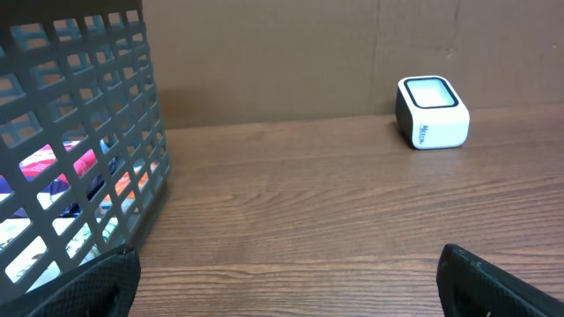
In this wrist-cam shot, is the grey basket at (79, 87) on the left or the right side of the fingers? Left
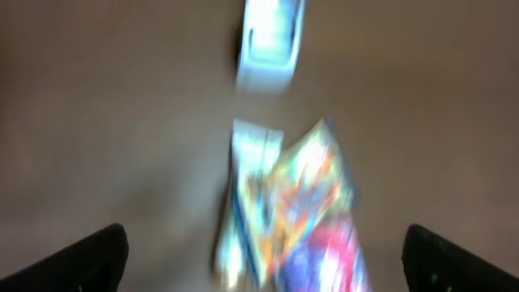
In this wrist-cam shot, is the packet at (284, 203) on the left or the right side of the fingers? Right
